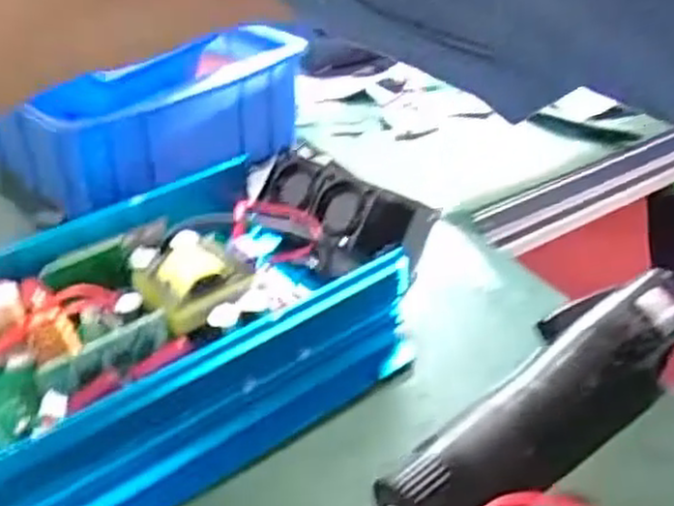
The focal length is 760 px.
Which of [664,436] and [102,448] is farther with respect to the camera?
[664,436]

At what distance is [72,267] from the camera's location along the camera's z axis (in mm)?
385

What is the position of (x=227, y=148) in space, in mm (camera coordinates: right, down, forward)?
(-76, -72, 525)

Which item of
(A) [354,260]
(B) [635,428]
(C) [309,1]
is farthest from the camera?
(A) [354,260]

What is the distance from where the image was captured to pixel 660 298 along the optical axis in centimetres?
37.3

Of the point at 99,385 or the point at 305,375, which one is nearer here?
the point at 99,385

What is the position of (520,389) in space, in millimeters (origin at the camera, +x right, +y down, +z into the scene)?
(79, 59, 330)

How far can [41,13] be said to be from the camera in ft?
0.779

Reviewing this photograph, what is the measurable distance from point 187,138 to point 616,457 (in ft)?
1.072

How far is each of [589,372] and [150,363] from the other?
0.196 metres

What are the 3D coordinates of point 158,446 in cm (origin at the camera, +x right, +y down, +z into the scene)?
(-7.6, 8.2, 31.5)

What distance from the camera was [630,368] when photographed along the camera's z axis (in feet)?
1.160

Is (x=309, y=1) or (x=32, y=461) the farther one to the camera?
(x=32, y=461)

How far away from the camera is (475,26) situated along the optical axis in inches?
9.01

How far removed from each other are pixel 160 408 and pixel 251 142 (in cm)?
26.1

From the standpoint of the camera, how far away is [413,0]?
0.222 m

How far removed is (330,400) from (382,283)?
0.201 ft

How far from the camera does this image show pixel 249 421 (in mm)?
341

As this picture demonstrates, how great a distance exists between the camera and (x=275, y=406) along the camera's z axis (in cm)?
34.8

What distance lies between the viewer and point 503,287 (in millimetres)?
446

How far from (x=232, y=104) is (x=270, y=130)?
3.9cm

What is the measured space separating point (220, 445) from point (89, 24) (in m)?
0.187

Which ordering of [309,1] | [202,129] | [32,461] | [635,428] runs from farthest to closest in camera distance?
[202,129] > [635,428] > [32,461] > [309,1]
